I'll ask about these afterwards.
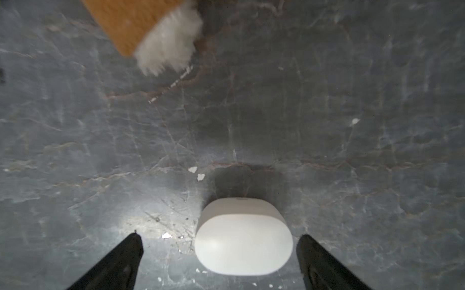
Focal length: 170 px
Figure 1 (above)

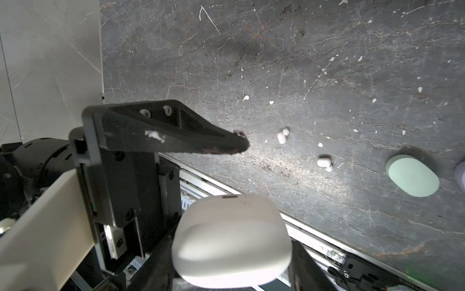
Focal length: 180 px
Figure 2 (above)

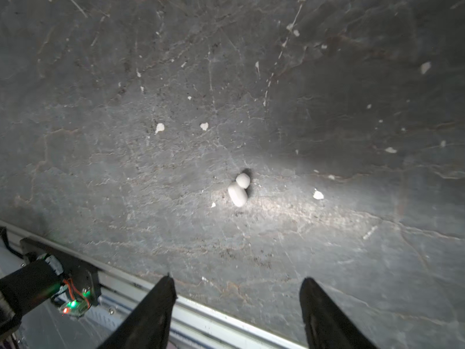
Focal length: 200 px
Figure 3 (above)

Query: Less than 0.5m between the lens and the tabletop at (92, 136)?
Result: Yes
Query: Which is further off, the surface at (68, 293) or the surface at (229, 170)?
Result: surface at (68, 293)
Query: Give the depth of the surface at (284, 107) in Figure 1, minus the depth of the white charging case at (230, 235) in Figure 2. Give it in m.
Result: 0.025
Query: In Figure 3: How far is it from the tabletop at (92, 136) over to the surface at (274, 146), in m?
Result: 0.222
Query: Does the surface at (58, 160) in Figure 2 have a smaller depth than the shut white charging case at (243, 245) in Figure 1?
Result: No
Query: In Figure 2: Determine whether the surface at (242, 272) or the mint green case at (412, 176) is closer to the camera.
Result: surface at (242, 272)
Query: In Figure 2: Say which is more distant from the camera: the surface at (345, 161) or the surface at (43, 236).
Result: surface at (345, 161)
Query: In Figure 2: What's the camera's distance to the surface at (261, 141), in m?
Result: 0.372
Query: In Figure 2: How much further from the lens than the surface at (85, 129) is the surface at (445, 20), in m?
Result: 0.129
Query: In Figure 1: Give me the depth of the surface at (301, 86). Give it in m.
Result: 0.110
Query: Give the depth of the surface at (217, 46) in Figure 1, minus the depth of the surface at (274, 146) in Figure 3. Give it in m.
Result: -0.059
